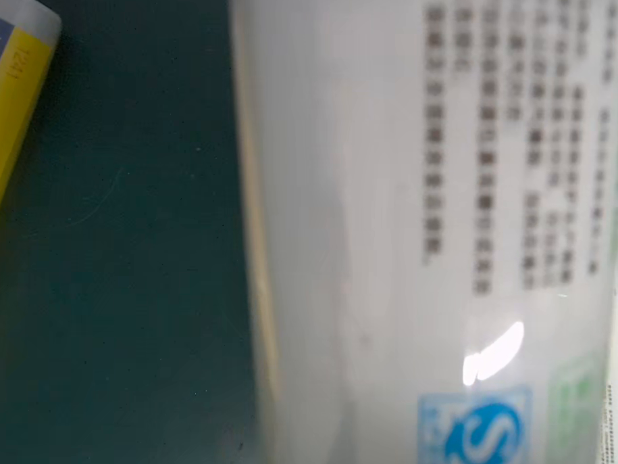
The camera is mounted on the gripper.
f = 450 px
From the lens, pixel column 114, row 245 is about 288mm away.
Pixel column 59, row 433 sits 284mm from the camera.
The estimated depth of pixel column 117, row 184 from the camera is 290mm.
Seen from the camera, pixel column 205, row 256 lies at a depth of 286mm.
The distance between the camera and pixel column 34, row 68 comes out to 268mm.
Seen from the camera, pixel column 121, row 310 lies at a depth of 286mm.
